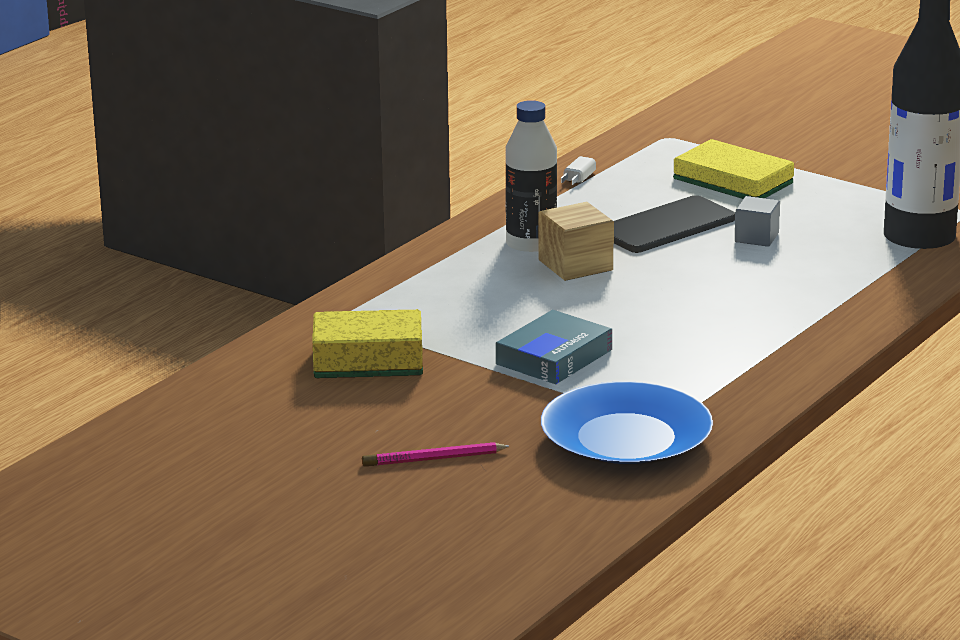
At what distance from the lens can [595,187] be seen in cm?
287.2

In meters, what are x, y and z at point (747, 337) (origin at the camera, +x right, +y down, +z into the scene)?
(0.261, 0.017, 2.526)

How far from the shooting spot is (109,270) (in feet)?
13.934

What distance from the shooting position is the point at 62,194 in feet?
14.896

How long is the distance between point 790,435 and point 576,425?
0.650 ft

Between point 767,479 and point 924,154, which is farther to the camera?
point 767,479

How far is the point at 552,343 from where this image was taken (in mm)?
2464

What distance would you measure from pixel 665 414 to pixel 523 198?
408mm

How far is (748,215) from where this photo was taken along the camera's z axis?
2.712 metres

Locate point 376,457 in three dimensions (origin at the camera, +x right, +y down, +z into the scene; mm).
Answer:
(-92, 122, 2298)

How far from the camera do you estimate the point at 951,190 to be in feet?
8.832

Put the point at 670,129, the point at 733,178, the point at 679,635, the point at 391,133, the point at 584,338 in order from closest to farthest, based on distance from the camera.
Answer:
the point at 584,338 → the point at 733,178 → the point at 670,129 → the point at 679,635 → the point at 391,133

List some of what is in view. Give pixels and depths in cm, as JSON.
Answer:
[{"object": "sponge", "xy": [733, 170], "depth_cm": 284.5}, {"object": "plate", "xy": [626, 421], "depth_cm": 236.2}]

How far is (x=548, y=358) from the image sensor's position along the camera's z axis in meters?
2.435

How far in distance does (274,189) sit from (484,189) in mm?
592

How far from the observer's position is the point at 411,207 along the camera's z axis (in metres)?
3.984

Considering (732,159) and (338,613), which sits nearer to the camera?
(338,613)

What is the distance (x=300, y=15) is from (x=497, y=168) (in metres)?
0.823
